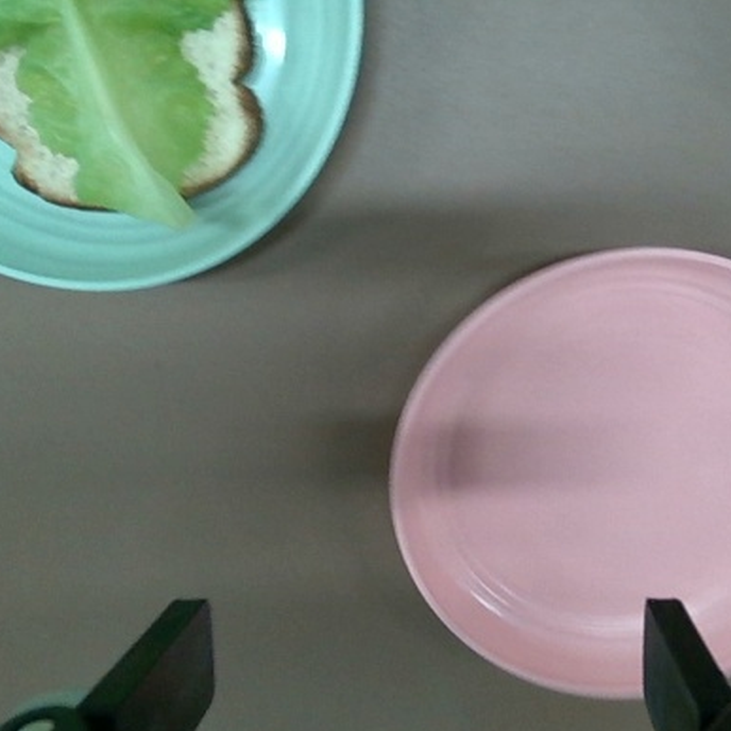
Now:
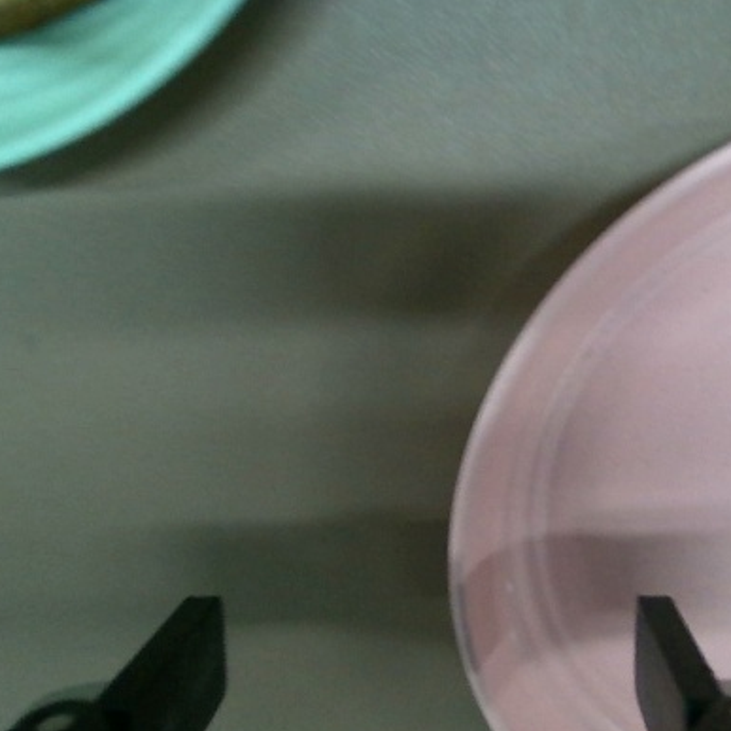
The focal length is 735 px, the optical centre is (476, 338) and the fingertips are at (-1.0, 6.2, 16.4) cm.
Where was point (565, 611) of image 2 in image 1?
[454, 473]
